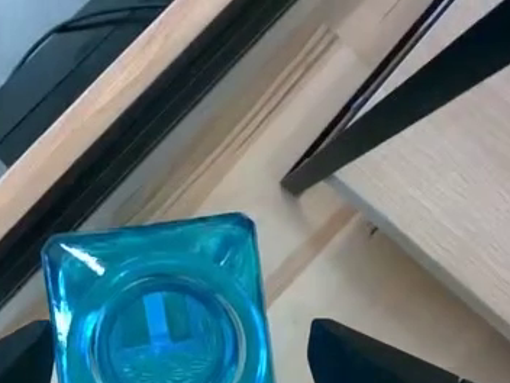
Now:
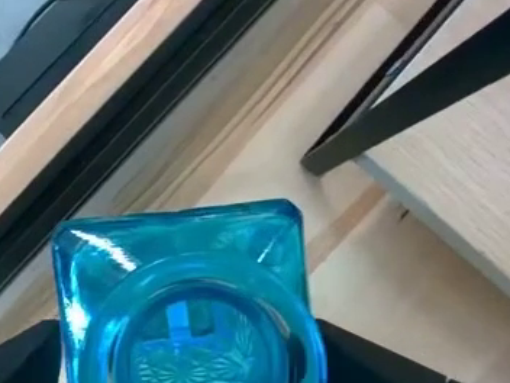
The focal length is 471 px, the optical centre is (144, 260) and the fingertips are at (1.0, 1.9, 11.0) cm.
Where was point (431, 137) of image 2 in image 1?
[389, 161]
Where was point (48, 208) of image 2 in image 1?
[53, 224]
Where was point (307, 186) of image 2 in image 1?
[286, 205]
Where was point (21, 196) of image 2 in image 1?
[29, 212]
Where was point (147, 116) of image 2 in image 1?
[141, 143]
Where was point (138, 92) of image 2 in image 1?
[134, 121]
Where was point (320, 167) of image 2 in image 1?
[298, 187]
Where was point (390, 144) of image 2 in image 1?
[356, 166]
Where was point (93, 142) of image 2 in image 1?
[94, 166]
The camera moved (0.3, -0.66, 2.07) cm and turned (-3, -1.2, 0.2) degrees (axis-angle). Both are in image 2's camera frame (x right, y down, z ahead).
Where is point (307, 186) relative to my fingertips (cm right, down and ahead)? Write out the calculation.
In image 1: (286, 205)
Lens distortion: small
With the camera's turn undone = (286, 205) rotated by (3, 1.2, -0.2) degrees = (298, 179)
Parallax in x = 298 - 307 = -9 px, too small to triangulate
Depth ≈ 21.1 cm
Right of the camera = (x - centre x) * depth / focal length = (307 - 144) * 21.1 / 471 = 7.3 cm
Down from the camera = (y - centre y) * depth / focal length = (186 - 260) * 21.1 / 471 = -3.3 cm
Offset = (right, down, depth) - fingertips = (7.3, -3.3, 21.1) - (1.0, 1.9, 11.0) = (6.3, -5.2, 10.1) cm
Between the fingers? no
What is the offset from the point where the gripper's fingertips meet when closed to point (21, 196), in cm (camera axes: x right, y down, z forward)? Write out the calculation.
In image 1: (29, 212)
Lens distortion: small, but the shift is too small to rely on once the turn is undone
Depth ≈ 19.5 cm
Right of the camera = (x - centre x) * depth / focal length = (21 - 144) * 19.5 / 471 = -5.1 cm
Down from the camera = (y - centre y) * depth / focal length = (196 - 260) * 19.5 / 471 = -2.6 cm
Offset = (right, down, depth) - fingertips = (-5.1, -2.6, 19.5) - (1.0, 1.9, 11.0) = (-6.1, -4.5, 8.5) cm
Between the fingers? no
